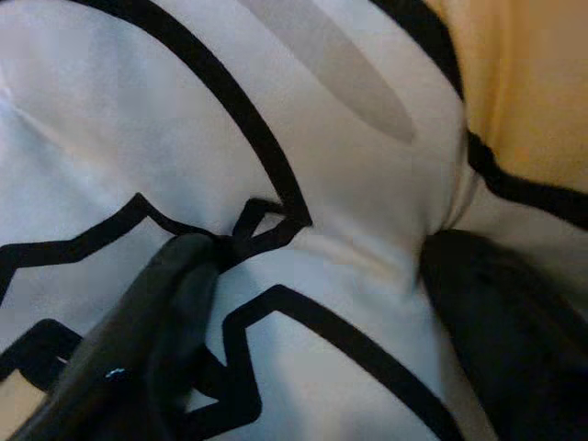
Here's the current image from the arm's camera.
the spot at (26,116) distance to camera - 9 centimeters
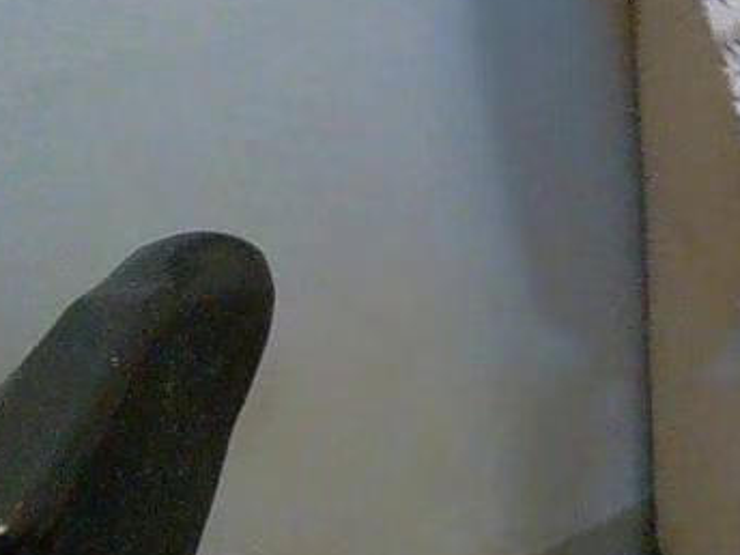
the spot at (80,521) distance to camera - 7 centimeters
